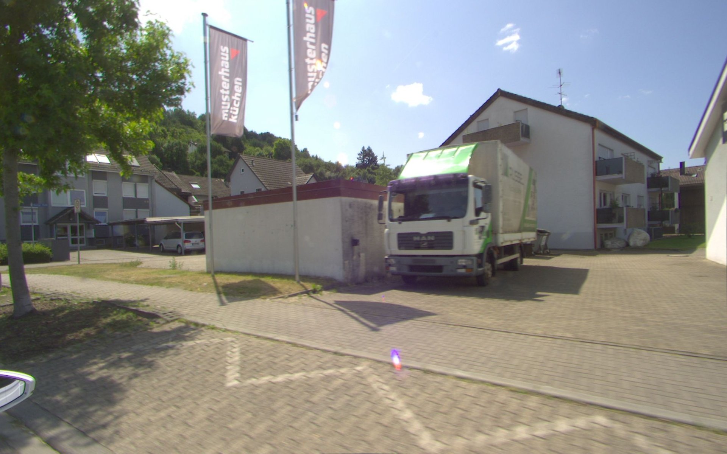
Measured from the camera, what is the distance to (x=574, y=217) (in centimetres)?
2278

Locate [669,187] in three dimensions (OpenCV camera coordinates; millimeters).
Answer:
(25781, -3815, 31346)

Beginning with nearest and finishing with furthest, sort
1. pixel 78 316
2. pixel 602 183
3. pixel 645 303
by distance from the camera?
pixel 78 316 < pixel 645 303 < pixel 602 183

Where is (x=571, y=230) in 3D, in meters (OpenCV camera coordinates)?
(12.78, -0.22, 22.91)

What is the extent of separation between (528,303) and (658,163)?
36.0 metres

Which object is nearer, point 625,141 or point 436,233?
point 436,233

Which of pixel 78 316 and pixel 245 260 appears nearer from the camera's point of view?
pixel 78 316

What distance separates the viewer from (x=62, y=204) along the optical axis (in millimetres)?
32786

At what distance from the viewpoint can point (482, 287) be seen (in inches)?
346

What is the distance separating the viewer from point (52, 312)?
6267 millimetres

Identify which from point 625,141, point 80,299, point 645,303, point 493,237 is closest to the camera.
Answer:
point 645,303

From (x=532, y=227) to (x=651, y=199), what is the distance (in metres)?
27.4

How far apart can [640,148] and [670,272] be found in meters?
23.8

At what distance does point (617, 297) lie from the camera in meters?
7.26

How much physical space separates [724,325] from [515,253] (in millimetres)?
6701

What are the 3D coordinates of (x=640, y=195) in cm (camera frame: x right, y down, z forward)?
(2262, -300, 3043)

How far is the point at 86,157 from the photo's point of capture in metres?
6.83

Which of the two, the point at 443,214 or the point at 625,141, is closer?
the point at 443,214

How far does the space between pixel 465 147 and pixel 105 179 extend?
3843 centimetres

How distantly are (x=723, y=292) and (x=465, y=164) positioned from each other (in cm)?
595

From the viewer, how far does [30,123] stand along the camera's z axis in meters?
5.48

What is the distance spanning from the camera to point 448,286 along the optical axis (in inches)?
362

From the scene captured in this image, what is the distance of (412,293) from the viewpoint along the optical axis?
8.03 m
